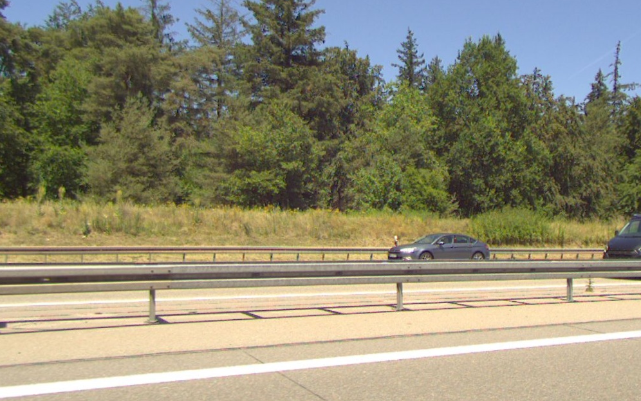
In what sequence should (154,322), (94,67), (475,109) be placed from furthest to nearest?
(475,109) > (94,67) > (154,322)

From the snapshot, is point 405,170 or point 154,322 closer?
point 154,322

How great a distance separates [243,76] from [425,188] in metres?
16.7

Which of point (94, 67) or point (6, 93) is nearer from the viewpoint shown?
point (6, 93)

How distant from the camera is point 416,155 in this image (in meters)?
53.4

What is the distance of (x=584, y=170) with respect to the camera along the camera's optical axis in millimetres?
57686

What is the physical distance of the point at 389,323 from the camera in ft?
27.1

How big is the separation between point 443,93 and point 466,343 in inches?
1999

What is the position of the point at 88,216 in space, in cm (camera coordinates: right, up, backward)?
(-1040, -71, -2861)

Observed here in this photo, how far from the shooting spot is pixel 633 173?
68.0 m

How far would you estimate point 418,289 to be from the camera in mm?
12839

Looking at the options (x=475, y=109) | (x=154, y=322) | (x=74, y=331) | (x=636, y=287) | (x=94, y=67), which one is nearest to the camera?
(x=74, y=331)

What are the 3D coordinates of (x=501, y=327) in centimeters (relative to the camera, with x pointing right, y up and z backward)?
(237, -160, -822)

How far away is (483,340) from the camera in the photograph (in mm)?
7383

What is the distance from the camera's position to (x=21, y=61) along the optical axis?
49341 millimetres

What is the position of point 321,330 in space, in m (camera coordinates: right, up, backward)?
(0.02, -1.53, -7.74)

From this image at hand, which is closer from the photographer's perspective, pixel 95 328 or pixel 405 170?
pixel 95 328

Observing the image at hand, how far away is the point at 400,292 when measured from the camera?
12.0 meters

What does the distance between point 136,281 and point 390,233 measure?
27.9 m

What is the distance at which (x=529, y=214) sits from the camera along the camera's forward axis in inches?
1628

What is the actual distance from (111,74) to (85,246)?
2359cm

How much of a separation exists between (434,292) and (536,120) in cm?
4996

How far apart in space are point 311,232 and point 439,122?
28663 mm
